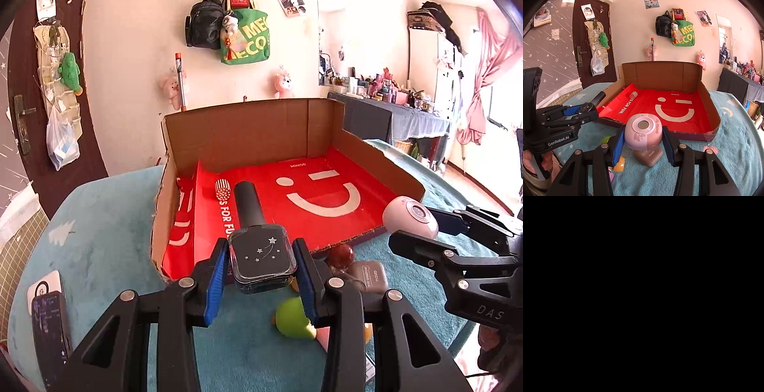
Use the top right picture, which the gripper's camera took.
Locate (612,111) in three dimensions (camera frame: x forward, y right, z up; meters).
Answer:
(0.302, -0.105, -0.044)

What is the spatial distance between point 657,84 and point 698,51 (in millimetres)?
1181

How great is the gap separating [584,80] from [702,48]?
5.397 feet

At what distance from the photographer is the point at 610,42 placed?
50.78 inches

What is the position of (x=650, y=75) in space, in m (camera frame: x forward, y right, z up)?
(0.409, 0.030, 0.100)

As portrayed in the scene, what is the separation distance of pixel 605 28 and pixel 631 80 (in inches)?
52.22

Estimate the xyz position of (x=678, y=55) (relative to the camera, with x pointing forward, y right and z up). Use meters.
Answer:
(1.209, 0.511, 0.626)

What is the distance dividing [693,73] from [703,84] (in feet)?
0.268

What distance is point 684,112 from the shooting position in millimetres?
280

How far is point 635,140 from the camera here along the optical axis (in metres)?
0.089

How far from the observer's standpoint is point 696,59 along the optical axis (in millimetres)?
1153

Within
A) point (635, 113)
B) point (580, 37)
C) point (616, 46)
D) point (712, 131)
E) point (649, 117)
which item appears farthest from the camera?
point (616, 46)

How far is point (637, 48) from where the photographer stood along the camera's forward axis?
1.310 m

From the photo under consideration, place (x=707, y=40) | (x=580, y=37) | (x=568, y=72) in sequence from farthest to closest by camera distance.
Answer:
(x=707, y=40) > (x=580, y=37) > (x=568, y=72)

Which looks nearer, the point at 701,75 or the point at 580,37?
the point at 701,75

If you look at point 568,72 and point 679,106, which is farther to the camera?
point 568,72

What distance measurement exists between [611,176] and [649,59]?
1.360 metres

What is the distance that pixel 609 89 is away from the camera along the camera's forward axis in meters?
0.353

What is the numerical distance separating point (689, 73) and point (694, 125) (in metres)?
0.219

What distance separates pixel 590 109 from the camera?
5.71 inches

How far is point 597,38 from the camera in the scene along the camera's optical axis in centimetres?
96.3

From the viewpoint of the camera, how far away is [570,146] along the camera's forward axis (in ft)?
0.598

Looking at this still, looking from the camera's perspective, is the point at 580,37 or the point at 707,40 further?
the point at 707,40
